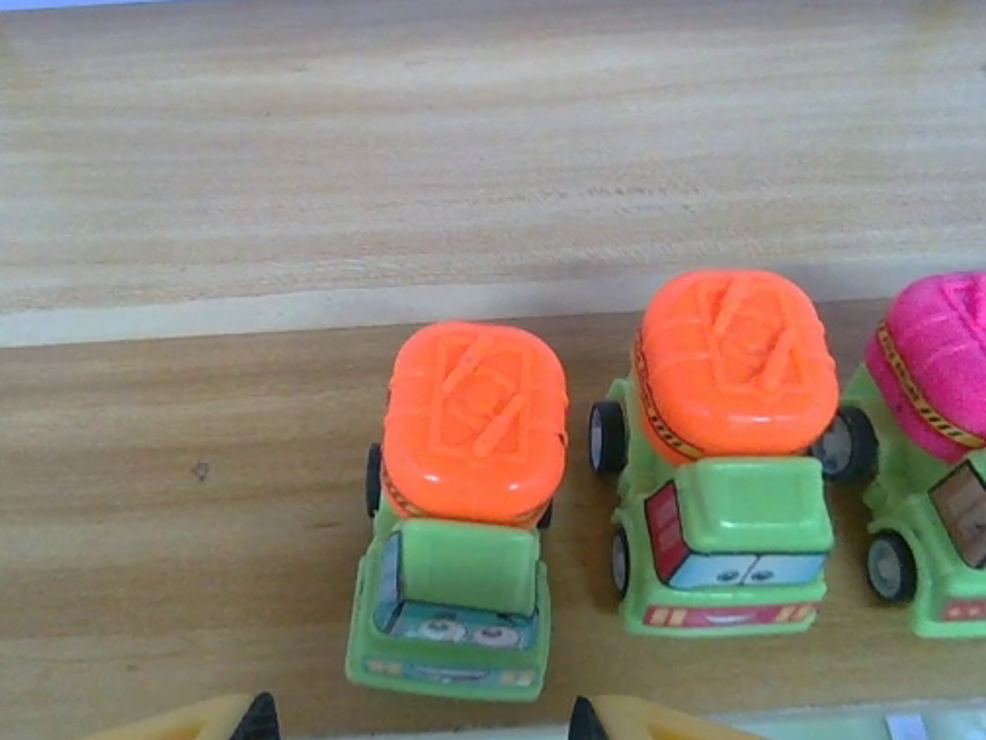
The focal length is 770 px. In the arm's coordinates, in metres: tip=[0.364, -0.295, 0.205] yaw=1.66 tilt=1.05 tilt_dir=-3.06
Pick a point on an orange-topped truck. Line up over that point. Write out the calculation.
Orange-topped truck: pixel (461, 516)
Where the gripper would land: (423, 727)
Error right in the image ≈ 0.004 m
Error up in the image ≈ 0.021 m
Image right, in the arm's axes = (cos(yaw), sin(yaw)) = (cos(1.66), sin(1.66)) = (-0.089, 0.996)
Image up, in the arm's axes = (-sin(yaw), cos(yaw)) = (-0.996, -0.089)
Move = error right × image right + error up × image up = 0.004 × (-0.089, 0.996) + 0.021 × (-0.996, -0.089) = (-0.021, 0.002) m
Goal = tip + move = (0.364, -0.295) + (-0.021, 0.002) = (0.343, -0.293) m
Distance to move = √((-0.021)² + 0.002²) = 0.021 m
Lined up before moving (within 0.02 m)? 0.021 ≥ 0.02, so no
